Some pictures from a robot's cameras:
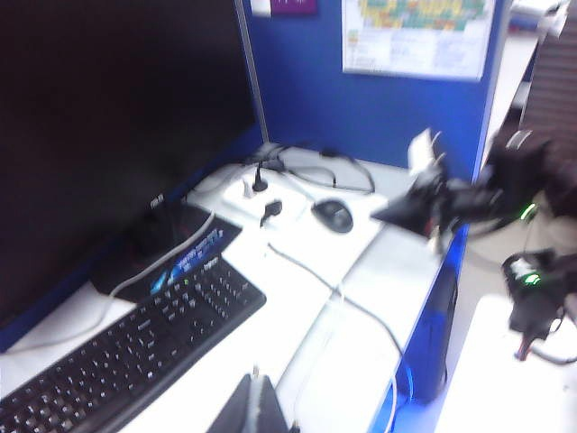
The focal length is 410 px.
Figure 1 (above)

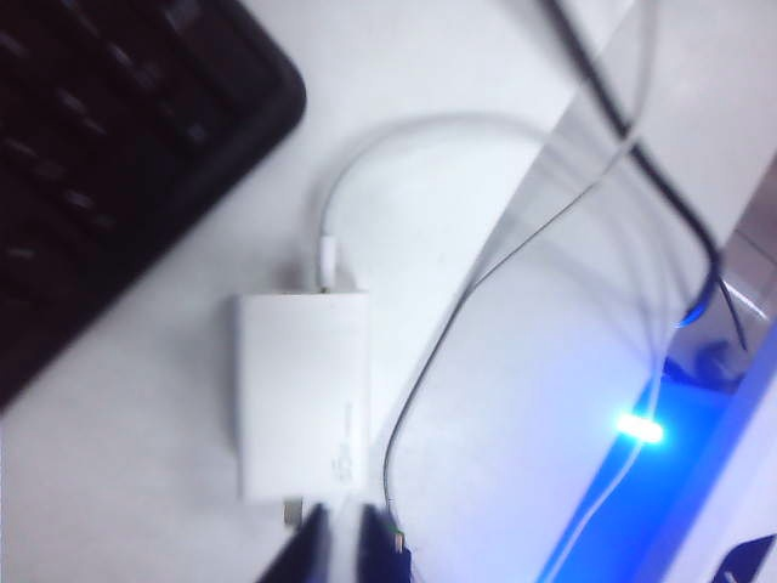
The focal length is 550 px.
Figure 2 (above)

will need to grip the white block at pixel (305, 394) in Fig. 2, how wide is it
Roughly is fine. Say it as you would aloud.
Forty-three millimetres
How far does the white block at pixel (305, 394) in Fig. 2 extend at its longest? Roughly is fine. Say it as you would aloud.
Sixty-eight millimetres
